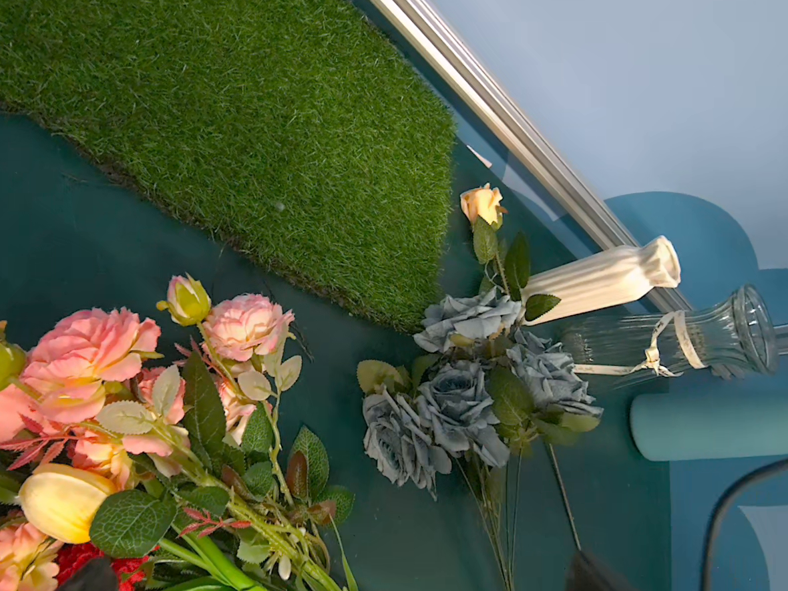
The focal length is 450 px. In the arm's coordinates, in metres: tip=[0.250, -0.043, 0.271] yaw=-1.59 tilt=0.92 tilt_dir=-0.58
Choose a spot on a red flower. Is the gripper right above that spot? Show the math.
Red flower: at (133, 569)
Going straight down, the gripper lands at: (144, 490)
Error right in the image ≈ 0.000 m
Error up in the image ≈ -0.036 m
Image right, in the arm's axes = (cos(yaw), sin(yaw)) = (cos(-1.59), sin(-1.59)) = (-0.019, -1.000)
Image up, in the arm's axes = (-sin(yaw), cos(yaw)) = (1.000, -0.019)
Move = error right × image right + error up × image up = 0.000 × (-0.019, -1.000) + (-0.036) × (1.000, -0.019) = (-0.036, 0.001) m
New position = tip + move = (0.250, -0.043) + (-0.036, 0.001) = (0.214, -0.042) m
Distance to move = √((-0.036)² + 0.001²) = 0.036 m
Lined up (within 0.02 m)? 0.036 ≥ 0.02, so no
